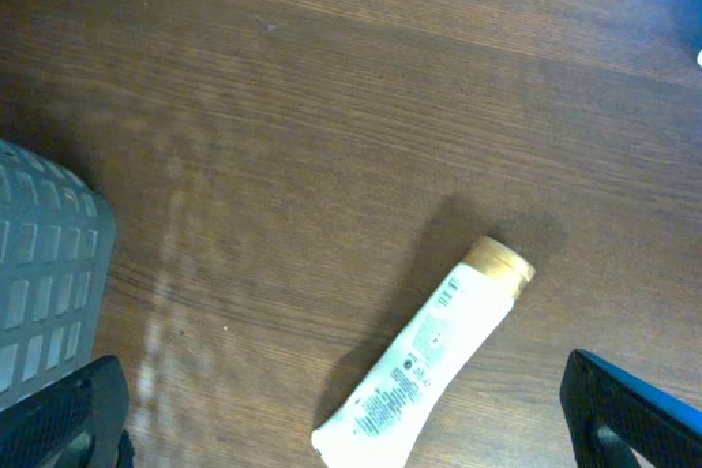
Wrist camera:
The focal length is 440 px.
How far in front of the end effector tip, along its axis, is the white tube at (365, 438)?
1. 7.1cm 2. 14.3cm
2.
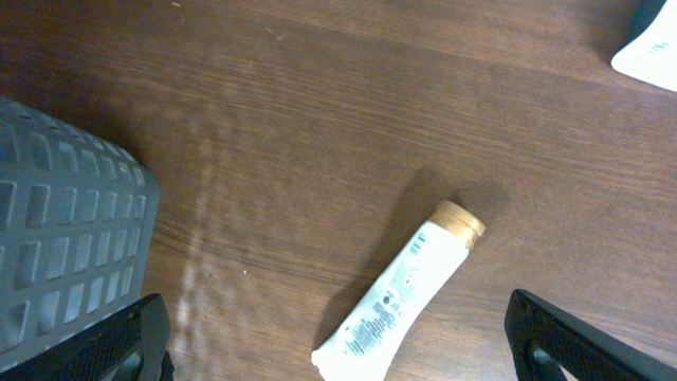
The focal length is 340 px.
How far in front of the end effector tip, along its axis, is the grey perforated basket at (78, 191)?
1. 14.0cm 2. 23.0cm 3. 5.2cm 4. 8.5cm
1.
